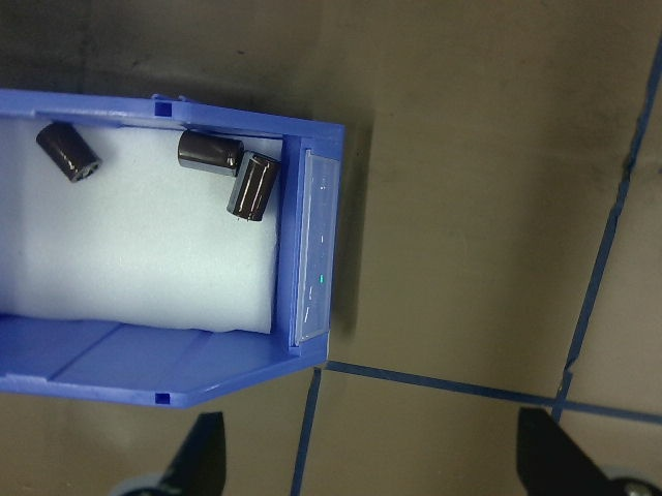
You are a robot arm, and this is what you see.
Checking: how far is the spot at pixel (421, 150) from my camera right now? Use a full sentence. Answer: The spot at pixel (421, 150) lies at roughly 42.6 cm from the camera.
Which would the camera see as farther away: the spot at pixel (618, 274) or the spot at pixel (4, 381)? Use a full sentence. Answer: Comparing the spot at pixel (618, 274) with the spot at pixel (4, 381), the object at greater depth is the spot at pixel (618, 274).
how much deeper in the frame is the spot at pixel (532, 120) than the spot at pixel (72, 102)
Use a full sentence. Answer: The camera's distance to the spot at pixel (532, 120) is greater than its distance to the spot at pixel (72, 102) by 12.3 cm.
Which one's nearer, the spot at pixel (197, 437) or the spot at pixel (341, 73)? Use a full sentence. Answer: When the spot at pixel (197, 437) and the spot at pixel (341, 73) are compared by distance to the camera, the closer is the spot at pixel (197, 437).
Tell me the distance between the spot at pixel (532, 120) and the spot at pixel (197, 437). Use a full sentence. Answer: The distance of the spot at pixel (532, 120) from the spot at pixel (197, 437) is about 39.4 cm.
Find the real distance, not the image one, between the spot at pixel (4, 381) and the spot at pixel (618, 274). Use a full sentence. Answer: distance from the spot at pixel (4, 381) to the spot at pixel (618, 274) is roughly 50.7 cm
